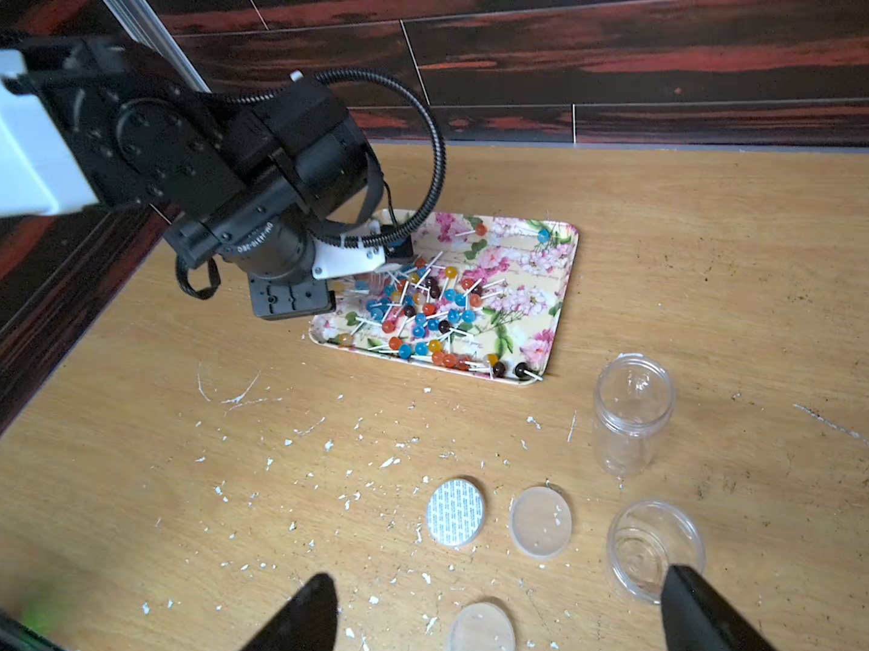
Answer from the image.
What distance along the pointing axis separates the jaws from the jar at (632, 390)?
(a) 10.6 cm (b) 56.5 cm (c) 32.4 cm (d) 18.6 cm
(d) 18.6 cm
What's the horizontal offset of the flowered tray at (511, 253) from the tool tip in this view?
right: 1.9 cm
Project the fingertip-to-flowered tray at (511, 253) vector onto the approach axis: how long is it?
(a) 44.4 cm (b) 121.4 cm (c) 26.8 cm (d) 73.4 cm
(a) 44.4 cm
Which side of the fingers is the jar at (632, 390) on, and how far over?
(a) right: 9.6 cm (b) left: 9.6 cm
(a) right: 9.6 cm
